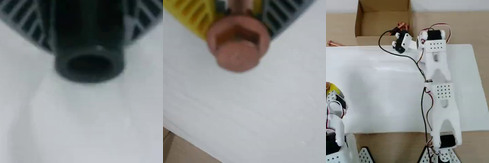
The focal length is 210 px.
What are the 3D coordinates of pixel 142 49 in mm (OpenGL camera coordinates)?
(42, 22, -144)

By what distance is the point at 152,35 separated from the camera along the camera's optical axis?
0.142 m

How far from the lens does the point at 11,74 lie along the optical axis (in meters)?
0.138

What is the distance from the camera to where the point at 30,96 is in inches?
5.75

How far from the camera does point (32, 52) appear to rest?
0.135 metres

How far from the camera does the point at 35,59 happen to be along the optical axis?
0.137 m

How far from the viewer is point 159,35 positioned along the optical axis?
14.3 centimetres

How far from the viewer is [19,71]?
0.454ft

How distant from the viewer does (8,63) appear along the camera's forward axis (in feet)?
0.443

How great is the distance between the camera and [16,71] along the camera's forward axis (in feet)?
0.452
